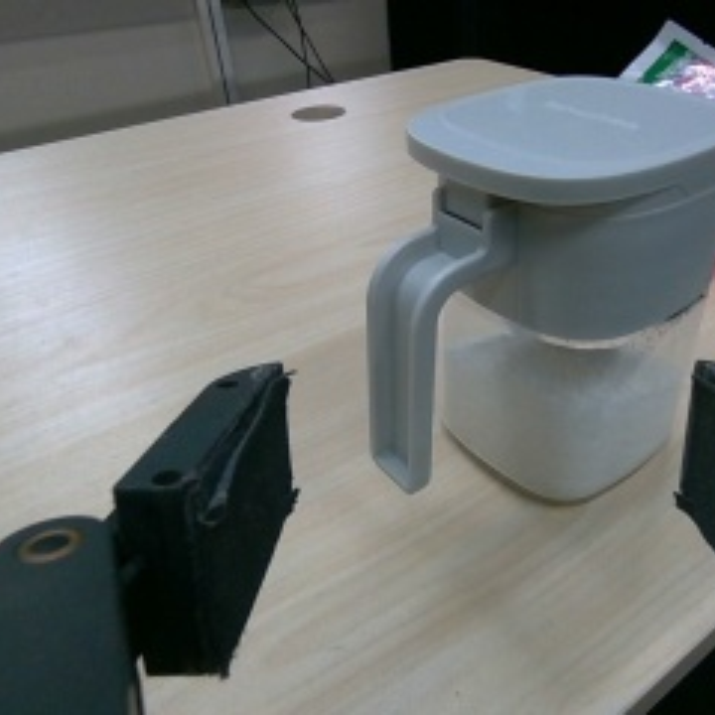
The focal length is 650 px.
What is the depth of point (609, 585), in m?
0.19
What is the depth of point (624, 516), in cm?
20.8
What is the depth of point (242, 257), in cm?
36.0
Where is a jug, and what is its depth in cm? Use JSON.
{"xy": [561, 281], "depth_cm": 16.1}
